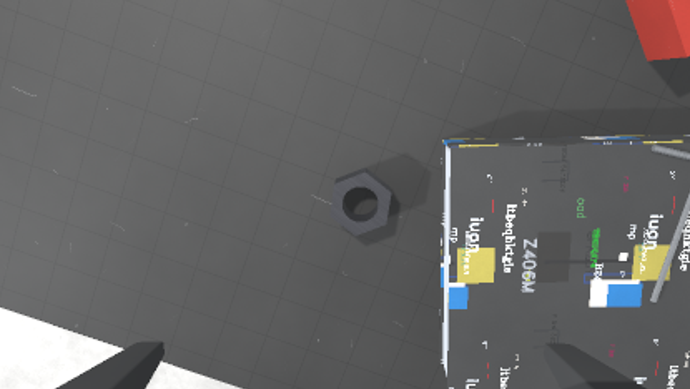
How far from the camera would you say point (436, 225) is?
29.6 cm

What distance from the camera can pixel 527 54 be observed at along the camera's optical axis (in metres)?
0.273

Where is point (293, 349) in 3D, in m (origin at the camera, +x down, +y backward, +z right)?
(0.098, -0.318, -0.032)

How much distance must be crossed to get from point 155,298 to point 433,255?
0.567 feet

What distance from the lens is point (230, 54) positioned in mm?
281

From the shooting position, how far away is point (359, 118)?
285mm

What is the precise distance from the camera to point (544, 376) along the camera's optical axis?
0.280 meters

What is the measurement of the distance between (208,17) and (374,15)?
3.61 inches

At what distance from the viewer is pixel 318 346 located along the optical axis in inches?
12.46

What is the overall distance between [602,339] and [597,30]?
17.1cm

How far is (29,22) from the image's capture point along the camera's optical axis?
0.283 meters

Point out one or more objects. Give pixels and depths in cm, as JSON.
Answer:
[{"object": "book", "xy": [609, 245], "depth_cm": 26.2}, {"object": "nut", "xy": [353, 218], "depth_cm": 28.5}, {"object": "hex key", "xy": [684, 213], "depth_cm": 25.4}]

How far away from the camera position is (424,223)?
29.6 centimetres

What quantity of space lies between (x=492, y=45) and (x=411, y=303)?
0.159 meters

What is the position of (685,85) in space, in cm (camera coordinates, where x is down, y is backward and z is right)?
(-6.1, -27.3, 19.2)
